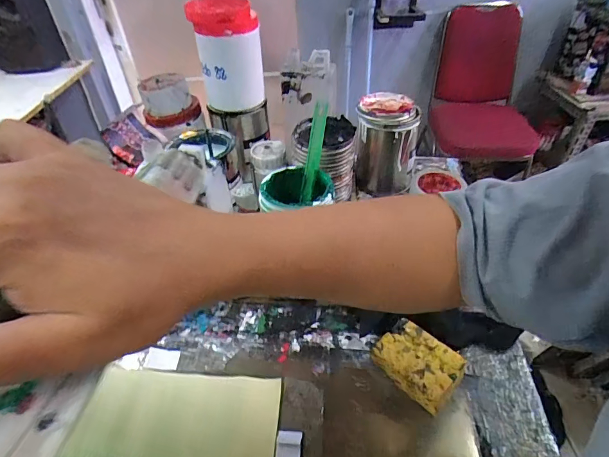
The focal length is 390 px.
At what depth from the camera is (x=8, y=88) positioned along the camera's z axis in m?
1.454

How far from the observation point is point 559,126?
2.080m

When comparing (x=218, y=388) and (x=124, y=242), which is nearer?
(x=124, y=242)

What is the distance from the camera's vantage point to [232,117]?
67.3 centimetres

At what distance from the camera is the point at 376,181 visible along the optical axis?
2.508 ft

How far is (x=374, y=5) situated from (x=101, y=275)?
1923 millimetres

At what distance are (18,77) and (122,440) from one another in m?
1.622

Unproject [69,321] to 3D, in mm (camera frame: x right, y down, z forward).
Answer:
(-88, 35, 145)

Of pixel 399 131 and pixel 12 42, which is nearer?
pixel 399 131

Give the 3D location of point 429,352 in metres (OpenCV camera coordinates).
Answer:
(0.149, 0.148, 0.464)

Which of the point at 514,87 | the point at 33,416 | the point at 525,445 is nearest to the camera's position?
the point at 33,416

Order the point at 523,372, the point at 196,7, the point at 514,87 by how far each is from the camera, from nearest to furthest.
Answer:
the point at 523,372
the point at 196,7
the point at 514,87

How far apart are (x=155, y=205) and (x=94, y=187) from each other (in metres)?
0.029

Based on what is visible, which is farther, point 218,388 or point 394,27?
point 394,27

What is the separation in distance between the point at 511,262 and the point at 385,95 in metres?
0.527

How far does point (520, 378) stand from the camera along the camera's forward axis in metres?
0.470

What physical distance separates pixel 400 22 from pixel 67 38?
58.30 inches

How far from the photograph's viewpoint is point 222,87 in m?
0.667

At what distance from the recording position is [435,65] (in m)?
2.056

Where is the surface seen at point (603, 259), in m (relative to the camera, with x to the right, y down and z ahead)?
(0.181, 0.019, 0.236)

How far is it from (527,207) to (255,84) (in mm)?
534

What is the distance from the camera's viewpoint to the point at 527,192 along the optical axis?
0.286m

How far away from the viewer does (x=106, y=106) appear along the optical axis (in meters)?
1.876
